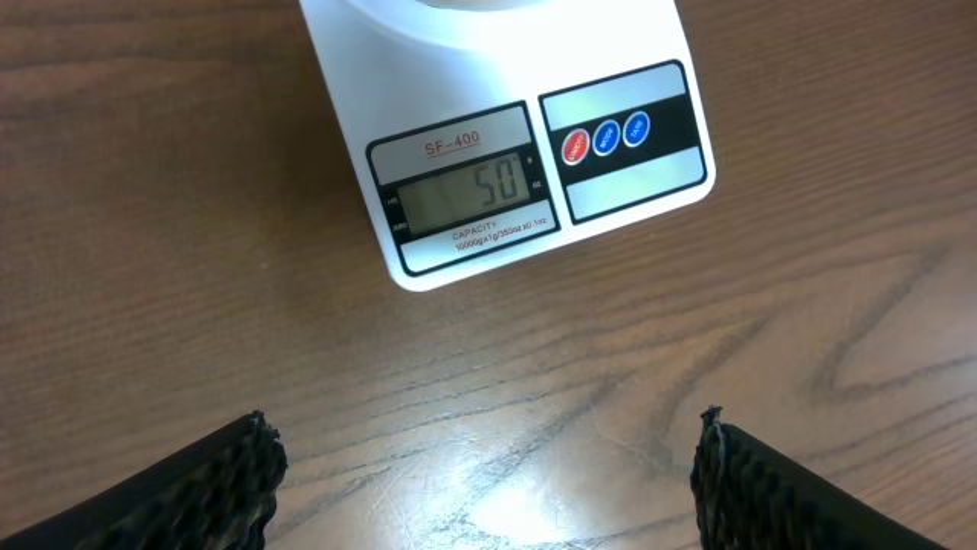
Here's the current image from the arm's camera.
What's the left-right and up-down distance between where the gripper is pointing and the scale at [504, 168]? Give it in cm. Roughly is fine. 1 cm to the right; 2 cm up.
How much approach distance remains between the fingertips and the scale at [504, 168]? Give it in cm. Roughly is fine. 13 cm.
